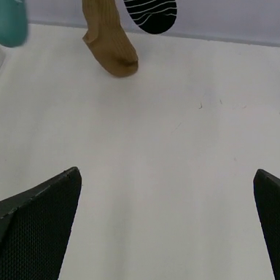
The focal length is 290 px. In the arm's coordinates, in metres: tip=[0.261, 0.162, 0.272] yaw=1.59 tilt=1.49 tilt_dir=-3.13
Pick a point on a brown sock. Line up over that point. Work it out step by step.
Brown sock: at (105, 41)
Where the gripper would land: (157, 274)
Offset right in the image ≈ -0.098 m
Offset up in the image ≈ 0.333 m
Image right, in the arm's axes = (cos(yaw), sin(yaw)) = (cos(1.59), sin(1.59)) = (-0.019, 1.000)
Image up, in the arm's axes = (-sin(yaw), cos(yaw)) = (-1.000, -0.019)
Move = offset right × image right + offset up × image up = -0.098 × (-0.019, 1.000) + 0.333 × (-1.000, -0.019) = (-0.331, -0.104) m
Target = tip + move = (0.261, 0.162) + (-0.331, -0.104) = (-0.070, 0.058) m
Length of the move = √((-0.331)² + (-0.104)²) = 0.347 m
Lined up before the move (within 0.02 m)? 0.347 ≥ 0.02, so no
